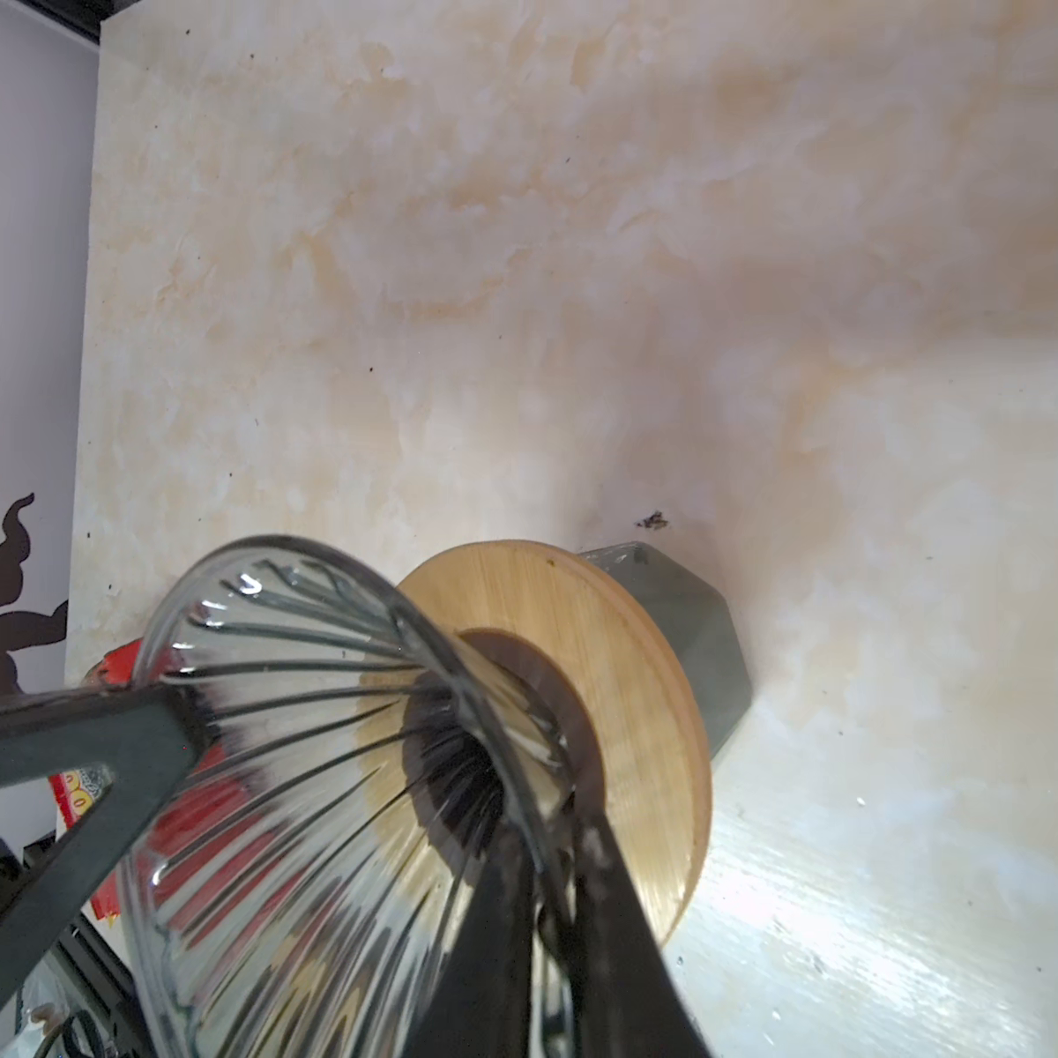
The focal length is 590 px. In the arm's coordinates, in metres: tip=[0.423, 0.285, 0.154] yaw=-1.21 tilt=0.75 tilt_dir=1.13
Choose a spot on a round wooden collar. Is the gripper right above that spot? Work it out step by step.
Round wooden collar: pixel (525, 589)
Going straight down, the gripper lands at: (637, 764)
Offset right in the image ≈ -0.027 m
Offset up in the image ≈ 0.034 m
Image right, in the arm's axes = (cos(yaw), sin(yaw)) = (cos(-1.21), sin(-1.21)) = (0.353, -0.936)
Image up, in the arm's axes = (-sin(yaw), cos(yaw)) = (0.936, 0.353)
Move = offset right * image right + offset up * image up = -0.027 * (0.353, -0.936) + 0.034 * (0.936, 0.353) = (0.022, 0.037) m
New position = tip + move = (0.423, 0.285) + (0.022, 0.037) = (0.445, 0.322) m
Length of the move = sqrt(0.022^2 + 0.037^2) = 0.043 m
Lined up (within 0.02 m)? 0.043 >= 0.02, so no
